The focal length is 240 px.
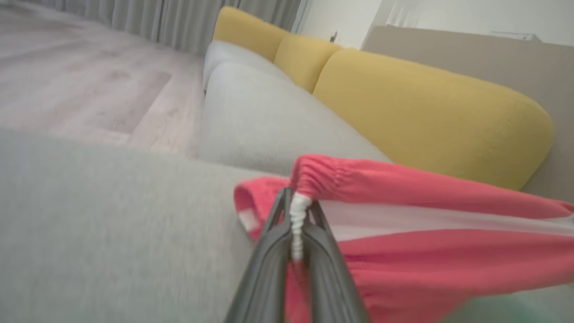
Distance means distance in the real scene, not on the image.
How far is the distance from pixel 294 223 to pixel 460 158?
71.9 cm

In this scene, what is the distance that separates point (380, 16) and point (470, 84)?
121.0cm

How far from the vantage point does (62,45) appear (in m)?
1.63

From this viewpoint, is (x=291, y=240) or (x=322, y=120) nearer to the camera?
(x=291, y=240)

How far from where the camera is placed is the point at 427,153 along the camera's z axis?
2.323 ft

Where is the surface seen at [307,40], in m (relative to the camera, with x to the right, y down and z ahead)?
(0.157, -0.933, 1.872)

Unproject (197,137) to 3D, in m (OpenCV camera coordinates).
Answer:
(-0.432, -0.116, 1.170)

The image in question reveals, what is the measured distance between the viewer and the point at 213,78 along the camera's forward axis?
1.21m

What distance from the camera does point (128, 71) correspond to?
5.419 ft

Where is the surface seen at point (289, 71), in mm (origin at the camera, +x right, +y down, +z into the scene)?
(25, -753, 2021)

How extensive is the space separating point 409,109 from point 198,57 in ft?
9.60

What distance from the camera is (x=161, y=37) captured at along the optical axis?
3012 millimetres

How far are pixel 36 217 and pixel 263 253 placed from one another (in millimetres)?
173

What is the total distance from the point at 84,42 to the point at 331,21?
2070 mm

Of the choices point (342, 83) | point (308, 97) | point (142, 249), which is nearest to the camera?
point (142, 249)

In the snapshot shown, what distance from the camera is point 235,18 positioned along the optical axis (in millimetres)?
2377

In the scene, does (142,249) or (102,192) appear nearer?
(142,249)

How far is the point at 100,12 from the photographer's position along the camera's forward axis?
2736 millimetres

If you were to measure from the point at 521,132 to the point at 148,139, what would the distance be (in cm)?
124.1

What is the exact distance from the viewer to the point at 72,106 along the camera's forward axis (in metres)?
1.00

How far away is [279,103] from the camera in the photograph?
774 millimetres

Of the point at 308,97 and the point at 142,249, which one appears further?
the point at 308,97

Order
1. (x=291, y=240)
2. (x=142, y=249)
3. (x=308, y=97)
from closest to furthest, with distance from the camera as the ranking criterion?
(x=291, y=240) → (x=142, y=249) → (x=308, y=97)
